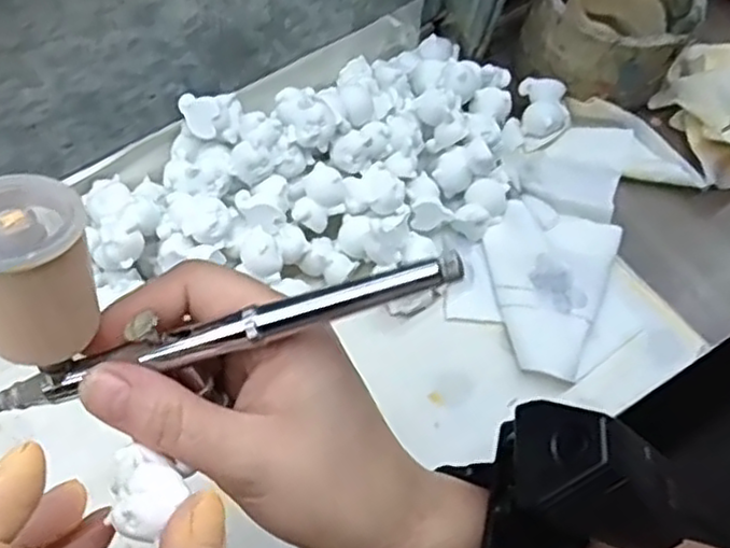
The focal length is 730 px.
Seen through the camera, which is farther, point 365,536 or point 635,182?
point 635,182

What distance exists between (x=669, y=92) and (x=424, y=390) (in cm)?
24.0

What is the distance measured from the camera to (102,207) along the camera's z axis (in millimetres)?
341

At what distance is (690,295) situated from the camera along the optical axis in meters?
0.415

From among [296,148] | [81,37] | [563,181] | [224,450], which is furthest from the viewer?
[563,181]

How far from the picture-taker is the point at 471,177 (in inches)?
16.23

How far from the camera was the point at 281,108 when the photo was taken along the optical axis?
36.8cm

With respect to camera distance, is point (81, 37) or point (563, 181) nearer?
point (81, 37)

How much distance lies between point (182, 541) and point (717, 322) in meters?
0.329

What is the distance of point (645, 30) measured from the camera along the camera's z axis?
47.8cm

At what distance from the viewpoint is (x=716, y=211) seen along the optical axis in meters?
0.452

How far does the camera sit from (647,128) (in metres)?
0.468

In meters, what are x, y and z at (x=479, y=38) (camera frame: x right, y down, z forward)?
(0.062, -0.131, 0.446)

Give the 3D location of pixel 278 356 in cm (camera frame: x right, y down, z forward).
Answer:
(-2.6, 2.4, 20.9)

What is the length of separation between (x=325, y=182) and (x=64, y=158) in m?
0.126

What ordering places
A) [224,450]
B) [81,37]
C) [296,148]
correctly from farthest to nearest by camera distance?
[296,148] → [81,37] → [224,450]

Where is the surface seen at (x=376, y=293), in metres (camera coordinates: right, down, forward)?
(0.002, 0.006, 0.196)

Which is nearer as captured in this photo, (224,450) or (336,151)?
(224,450)

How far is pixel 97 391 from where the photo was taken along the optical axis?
0.637 ft

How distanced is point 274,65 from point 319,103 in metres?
0.043

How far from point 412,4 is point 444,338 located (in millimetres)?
190

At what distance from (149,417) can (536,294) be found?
0.240 metres

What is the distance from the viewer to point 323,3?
0.384m
